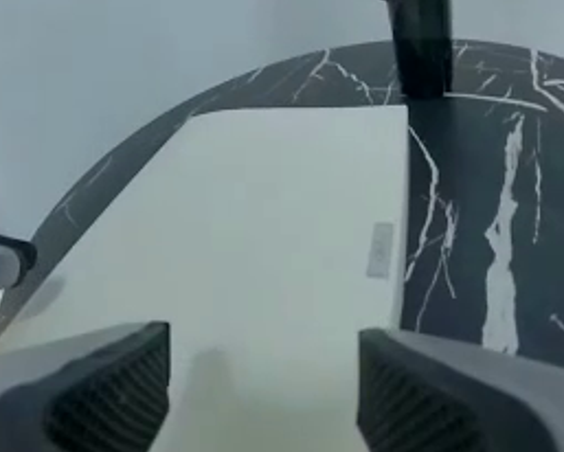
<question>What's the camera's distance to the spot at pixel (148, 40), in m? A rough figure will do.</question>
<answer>0.89 metres</answer>
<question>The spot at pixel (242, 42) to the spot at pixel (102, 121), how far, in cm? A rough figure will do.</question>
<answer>58 centimetres</answer>
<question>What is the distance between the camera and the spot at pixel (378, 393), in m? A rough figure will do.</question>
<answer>0.09 metres</answer>
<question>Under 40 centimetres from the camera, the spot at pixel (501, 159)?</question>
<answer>Yes</answer>
